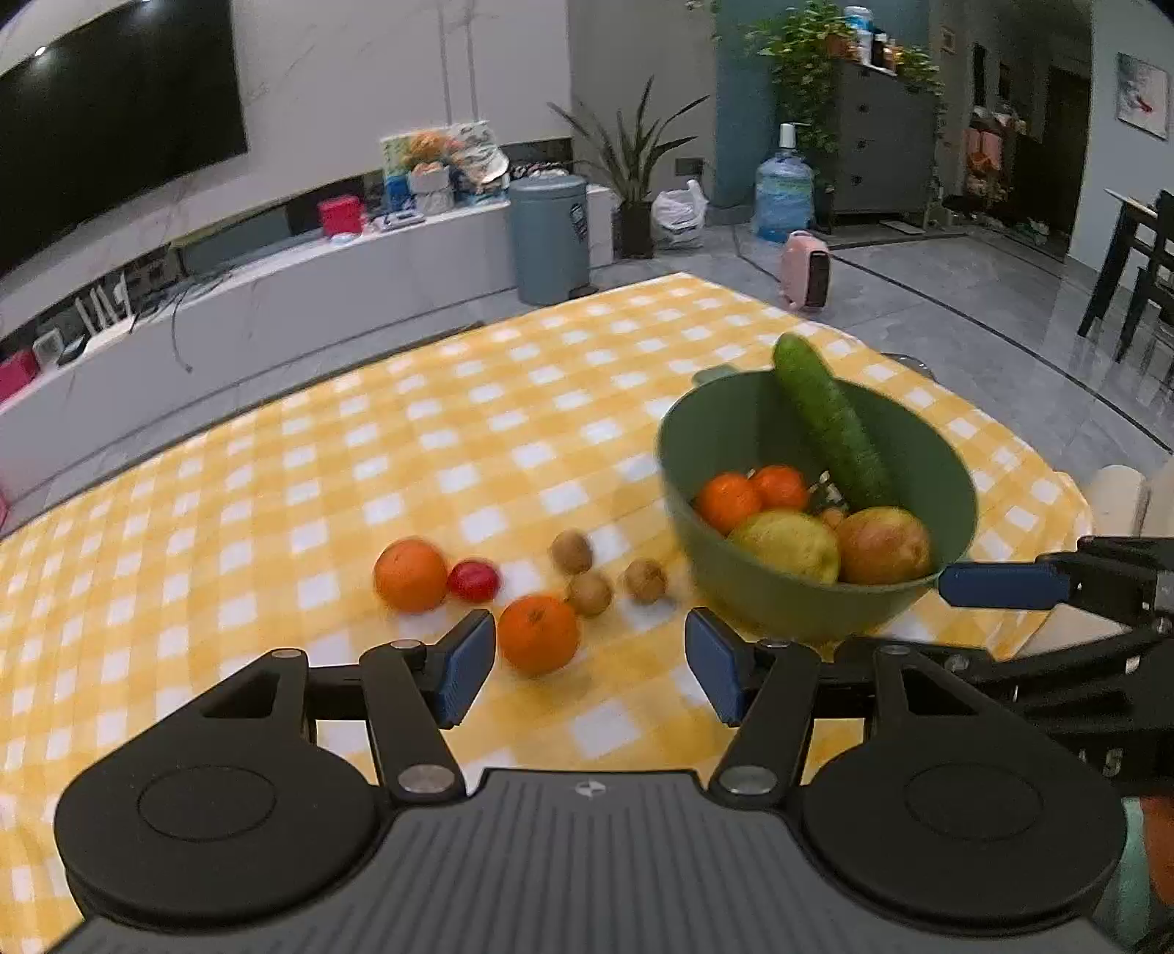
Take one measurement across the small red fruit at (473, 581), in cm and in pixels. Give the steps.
True size ≈ 3.3 cm
Endpoints: (447, 581), (501, 581)
Size in the image = 501 - 447 = 54 px
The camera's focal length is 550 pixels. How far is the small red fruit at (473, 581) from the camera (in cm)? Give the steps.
Depth = focal length * true size / size in the image = 550 * 3.3 / 54 = 33.6 cm
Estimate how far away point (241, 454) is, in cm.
45.3
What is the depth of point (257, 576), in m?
0.340
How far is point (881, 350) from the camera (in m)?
1.443
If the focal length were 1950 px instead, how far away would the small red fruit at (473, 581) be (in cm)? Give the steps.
Depth = focal length * true size / size in the image = 1950 * 3.3 / 54 = 119.2 cm
